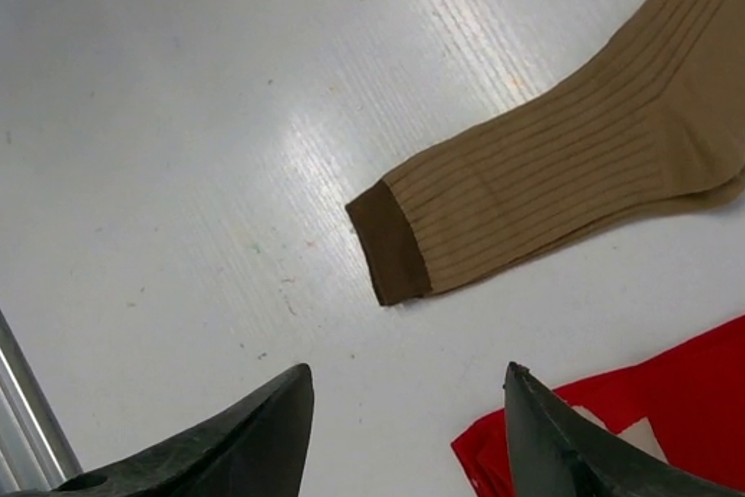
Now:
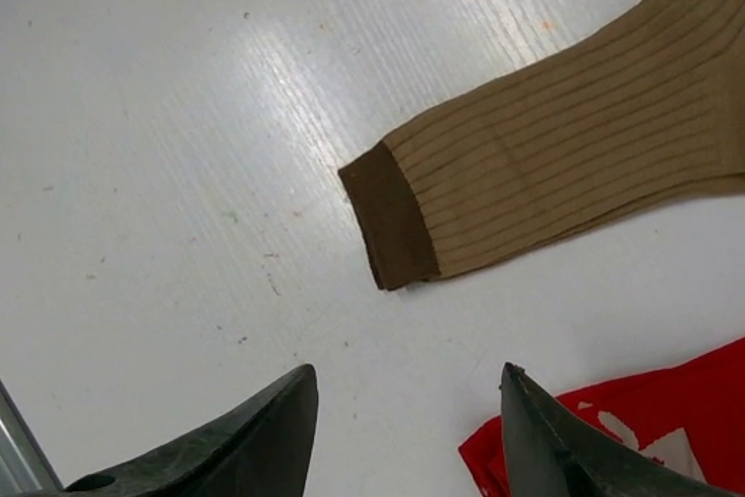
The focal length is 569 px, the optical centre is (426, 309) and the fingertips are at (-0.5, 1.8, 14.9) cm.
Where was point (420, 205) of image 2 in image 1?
[414, 232]
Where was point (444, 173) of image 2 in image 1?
[434, 204]
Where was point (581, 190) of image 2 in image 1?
[549, 214]
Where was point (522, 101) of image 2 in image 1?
[496, 143]
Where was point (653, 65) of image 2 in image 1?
[602, 110]
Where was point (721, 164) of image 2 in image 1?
[663, 189]
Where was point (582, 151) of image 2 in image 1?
[548, 182]
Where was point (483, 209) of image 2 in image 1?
[467, 233]
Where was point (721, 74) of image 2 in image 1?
[656, 115]
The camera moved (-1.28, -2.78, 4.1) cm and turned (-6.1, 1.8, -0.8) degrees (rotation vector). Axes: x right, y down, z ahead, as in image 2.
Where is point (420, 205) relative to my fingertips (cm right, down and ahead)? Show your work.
Same point in image 1: (414, 232)
Lens distortion: small
Without the rotation = (414, 232) rotated by (6.1, -1.8, 0.8) degrees = (397, 169)
Shift in y = 169 − 205 = -36 px
Pixels from centre = 169 − 309 = -140 px
Depth = (focal length × move down − pixels from centre × move ahead) ÷ shift = (569 × (-2.78) − (-140) × 4.1) ÷ (-36) = (-1581.82 − (-574)) ÷ (-36) = -1007.82 ÷ (-36) = 28.0 cm
Right of the camera = (x − centre x) × depth ÷ focal length = (420 − 426) × 28.0 ÷ 569 = -0.3 cm
Down from the camera = (y − centre y) × depth ÷ focal length = (205 − 309) × 28.0 ÷ 569 = -5.1 cm
Offset = (right, down, depth) − fingertips = (-0.3, -5.1, 28.0) − (-0.5, 1.8, 14.9) = (0.2, -6.9, 13.1) cm
Would the fingertips close on that exact spot? no
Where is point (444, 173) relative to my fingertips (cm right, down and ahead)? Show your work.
Same point in image 1: (434, 204)
Lens distortion: small
Without the rotation = (434, 204) rotated by (6.1, -1.8, 0.8) degrees = (418, 140)
Shift in y = 140 − 173 = -33 px
Pixels from centre = 140 − 309 = -169 px
Depth = (focal length × move down − pixels from centre × move ahead) ÷ shift = (569 × (-2.78) − (-169) × 4.1) ÷ (-33) = (-1581.82 − (-692.9)) ÷ (-33) = -888.92 ÷ (-33) = 26.9 cm
Right of the camera = (x − centre x) × depth ÷ focal length = (444 − 426) × 26.9 ÷ 569 = 0.9 cm
Down from the camera = (y − centre y) × depth ÷ focal length = (173 − 309) × 26.9 ÷ 569 = -6.4 cm
Offset = (right, down, depth) − fingertips = (0.9, -6.4, 26.9) − (-0.5, 1.8, 14.9) = (1.4, -8.2, 12.0) cm
Would the fingertips close on that exact spot? no
